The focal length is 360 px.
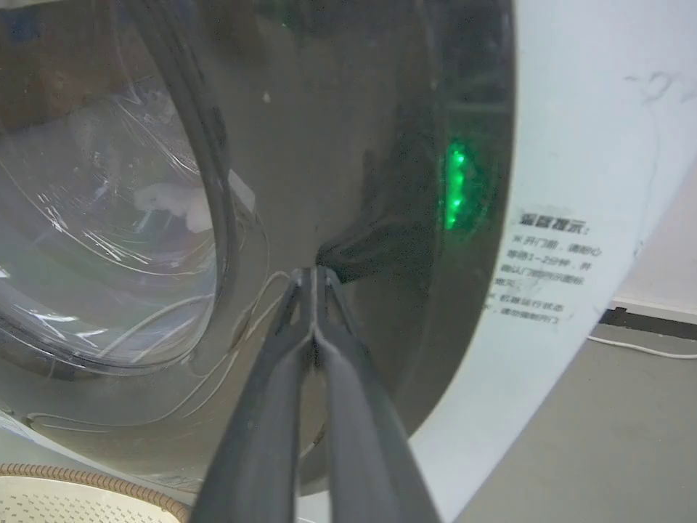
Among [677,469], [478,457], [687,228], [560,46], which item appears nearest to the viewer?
[560,46]

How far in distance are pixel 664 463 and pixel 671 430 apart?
3.08 inches

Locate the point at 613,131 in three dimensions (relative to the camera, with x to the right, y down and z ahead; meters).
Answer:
(0.076, -0.037, 0.108)

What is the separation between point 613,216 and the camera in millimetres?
122

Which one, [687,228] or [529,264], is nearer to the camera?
[529,264]

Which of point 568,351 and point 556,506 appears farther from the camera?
point 556,506

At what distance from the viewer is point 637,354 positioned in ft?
2.549

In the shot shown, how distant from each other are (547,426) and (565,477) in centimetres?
8.3

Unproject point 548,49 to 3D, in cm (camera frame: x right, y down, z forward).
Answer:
(5.3, -5.7, 9.9)

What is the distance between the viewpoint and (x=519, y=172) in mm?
118

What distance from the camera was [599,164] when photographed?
0.373ft

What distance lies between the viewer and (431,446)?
0.210 meters

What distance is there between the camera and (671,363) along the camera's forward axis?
0.770 m

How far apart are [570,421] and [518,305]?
63.2cm

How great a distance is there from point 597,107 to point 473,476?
21.0 centimetres

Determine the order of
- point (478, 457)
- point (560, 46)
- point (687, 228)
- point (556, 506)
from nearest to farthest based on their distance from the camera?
point (560, 46), point (478, 457), point (556, 506), point (687, 228)

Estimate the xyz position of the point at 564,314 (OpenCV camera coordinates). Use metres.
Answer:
(0.082, 0.020, 0.145)

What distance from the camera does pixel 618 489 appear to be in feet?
1.808

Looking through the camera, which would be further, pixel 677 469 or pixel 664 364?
pixel 664 364

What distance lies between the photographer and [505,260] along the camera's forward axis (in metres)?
0.136

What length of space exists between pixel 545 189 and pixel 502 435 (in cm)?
13.7

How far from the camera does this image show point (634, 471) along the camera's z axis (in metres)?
0.577

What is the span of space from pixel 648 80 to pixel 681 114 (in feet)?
0.046
